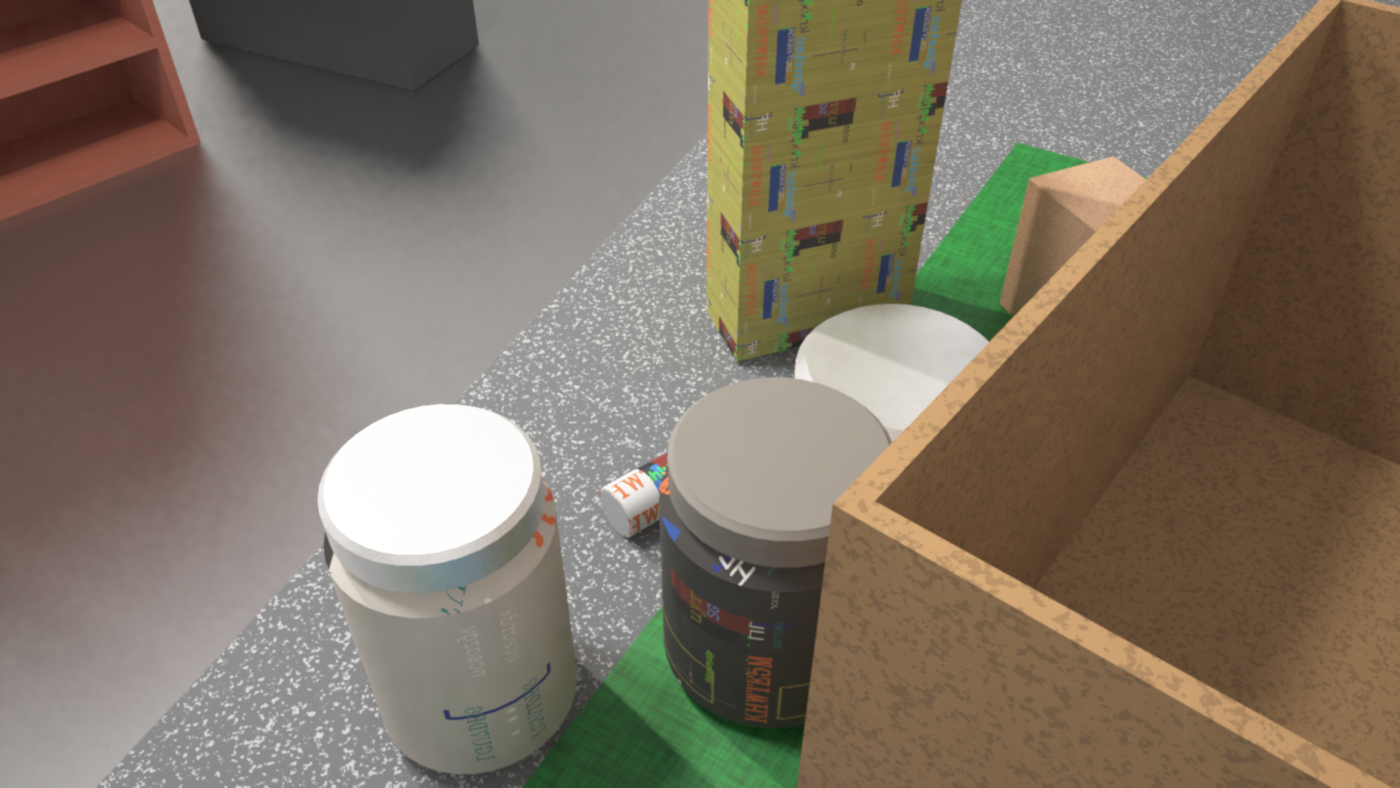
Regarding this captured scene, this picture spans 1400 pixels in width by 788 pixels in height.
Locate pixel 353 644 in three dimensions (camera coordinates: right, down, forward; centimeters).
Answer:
(-12.0, 8.7, 37.8)

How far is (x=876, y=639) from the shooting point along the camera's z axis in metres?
0.21

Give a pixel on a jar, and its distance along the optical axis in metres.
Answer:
(755, 539), 0.290 metres

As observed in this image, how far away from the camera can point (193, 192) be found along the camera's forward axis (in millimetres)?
1754

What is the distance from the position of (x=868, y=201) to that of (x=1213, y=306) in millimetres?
145

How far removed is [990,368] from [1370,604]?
0.25 metres

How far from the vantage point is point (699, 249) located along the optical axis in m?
0.56

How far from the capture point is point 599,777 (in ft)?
1.12

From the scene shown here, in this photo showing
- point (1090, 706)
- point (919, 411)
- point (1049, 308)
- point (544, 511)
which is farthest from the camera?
point (919, 411)

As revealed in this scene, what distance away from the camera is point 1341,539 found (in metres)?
0.41

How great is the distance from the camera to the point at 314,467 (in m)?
1.30

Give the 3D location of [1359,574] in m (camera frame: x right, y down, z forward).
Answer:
(0.239, 0.065, 0.396)

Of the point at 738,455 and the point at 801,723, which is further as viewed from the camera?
the point at 801,723

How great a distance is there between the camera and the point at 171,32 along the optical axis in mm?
2196

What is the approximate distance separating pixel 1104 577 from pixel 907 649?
0.22 m

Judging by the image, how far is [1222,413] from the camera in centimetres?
45.9

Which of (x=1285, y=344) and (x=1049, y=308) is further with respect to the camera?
(x=1285, y=344)

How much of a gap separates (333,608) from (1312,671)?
0.34 m
